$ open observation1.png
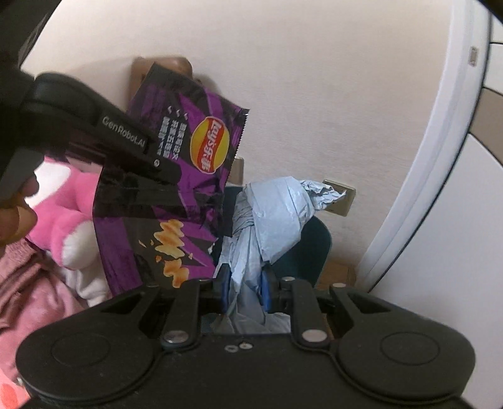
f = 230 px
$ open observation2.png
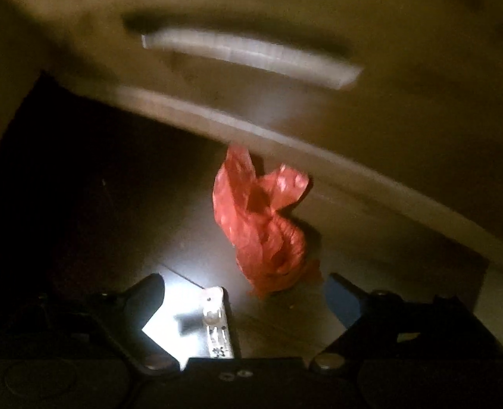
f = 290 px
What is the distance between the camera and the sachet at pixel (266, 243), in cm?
25.0cm

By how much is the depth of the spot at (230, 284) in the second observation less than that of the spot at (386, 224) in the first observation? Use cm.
21.0cm

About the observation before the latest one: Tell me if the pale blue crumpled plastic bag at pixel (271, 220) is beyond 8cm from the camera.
yes

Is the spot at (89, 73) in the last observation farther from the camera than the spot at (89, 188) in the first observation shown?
no

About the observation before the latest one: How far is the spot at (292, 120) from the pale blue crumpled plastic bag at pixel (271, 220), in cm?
38.9cm

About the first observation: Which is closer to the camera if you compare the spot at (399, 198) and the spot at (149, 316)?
the spot at (149, 316)

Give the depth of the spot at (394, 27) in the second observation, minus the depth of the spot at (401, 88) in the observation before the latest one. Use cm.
-24.0cm

